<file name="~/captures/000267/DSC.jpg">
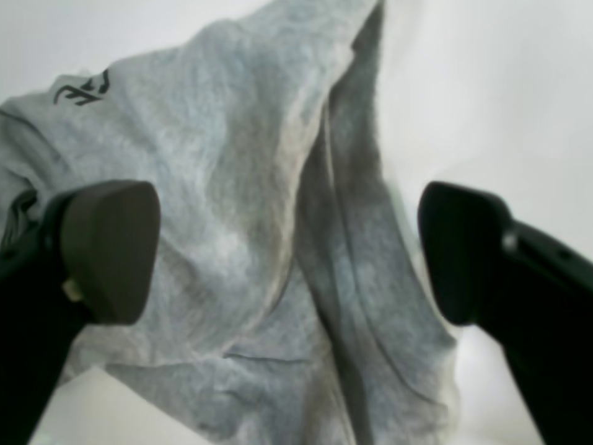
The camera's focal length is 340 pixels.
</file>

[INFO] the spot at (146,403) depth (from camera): 0.221 m.
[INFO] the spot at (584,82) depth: 0.094 m.
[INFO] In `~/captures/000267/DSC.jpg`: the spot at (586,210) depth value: 0.095 m.
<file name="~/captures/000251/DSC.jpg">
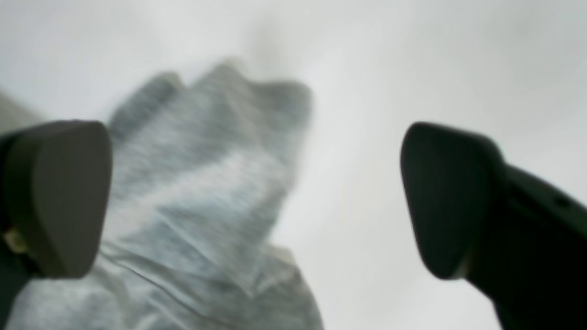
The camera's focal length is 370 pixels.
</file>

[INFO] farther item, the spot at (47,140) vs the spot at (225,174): The spot at (225,174).
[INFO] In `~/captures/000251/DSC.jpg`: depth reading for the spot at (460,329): 0.262 m.
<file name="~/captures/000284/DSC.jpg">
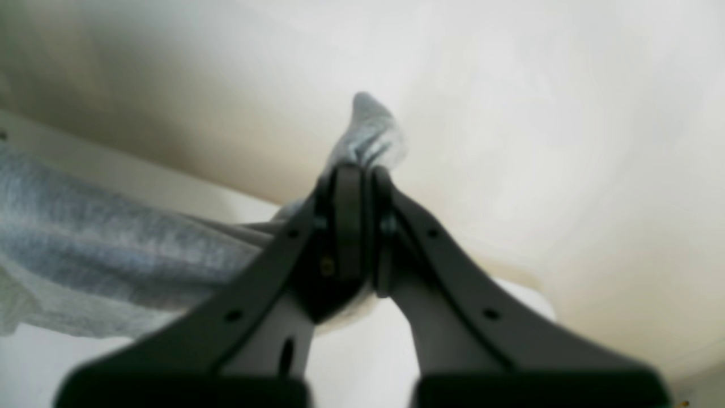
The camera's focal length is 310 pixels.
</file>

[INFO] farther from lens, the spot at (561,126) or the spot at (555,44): The spot at (561,126).
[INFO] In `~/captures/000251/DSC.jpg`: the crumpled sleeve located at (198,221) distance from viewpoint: 0.235 m.
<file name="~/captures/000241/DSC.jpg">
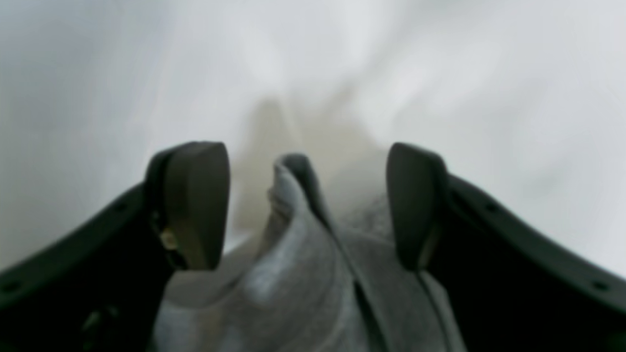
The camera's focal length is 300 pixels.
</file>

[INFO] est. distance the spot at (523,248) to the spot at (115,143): 0.173 m.
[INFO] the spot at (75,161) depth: 0.151 m.
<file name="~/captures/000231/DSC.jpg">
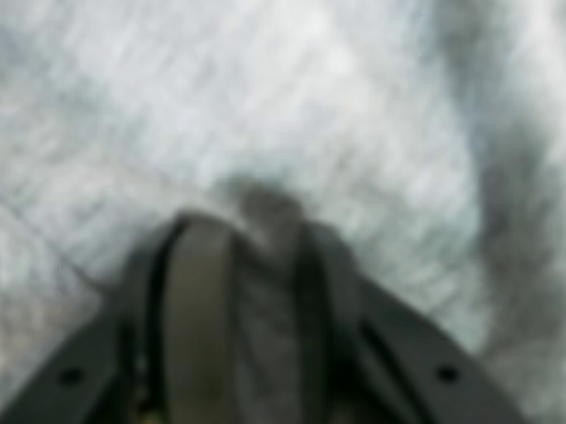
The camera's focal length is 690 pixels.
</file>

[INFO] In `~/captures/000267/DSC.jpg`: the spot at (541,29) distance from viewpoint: 0.097 m.
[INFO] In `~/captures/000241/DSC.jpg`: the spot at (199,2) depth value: 0.158 m.
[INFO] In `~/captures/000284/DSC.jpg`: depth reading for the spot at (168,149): 0.581 m.
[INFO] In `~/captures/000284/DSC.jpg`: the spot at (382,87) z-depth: 0.426 m.
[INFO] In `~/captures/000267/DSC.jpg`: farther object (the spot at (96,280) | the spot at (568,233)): The spot at (568,233).
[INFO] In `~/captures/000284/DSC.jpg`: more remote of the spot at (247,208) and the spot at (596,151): The spot at (247,208).
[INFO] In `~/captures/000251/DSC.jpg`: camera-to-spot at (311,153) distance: 0.251 m.
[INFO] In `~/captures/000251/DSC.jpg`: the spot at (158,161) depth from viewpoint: 0.233 m.
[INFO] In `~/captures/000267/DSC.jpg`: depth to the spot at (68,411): 0.296 m.
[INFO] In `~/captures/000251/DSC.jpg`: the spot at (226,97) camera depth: 0.243 m.
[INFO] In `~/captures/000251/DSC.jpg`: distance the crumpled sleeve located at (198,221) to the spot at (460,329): 0.190 m.
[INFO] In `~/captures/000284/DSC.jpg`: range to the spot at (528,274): 0.643 m.
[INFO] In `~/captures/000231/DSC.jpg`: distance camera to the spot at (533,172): 0.107 m.
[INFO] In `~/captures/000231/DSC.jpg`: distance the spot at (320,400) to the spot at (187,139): 0.047 m.
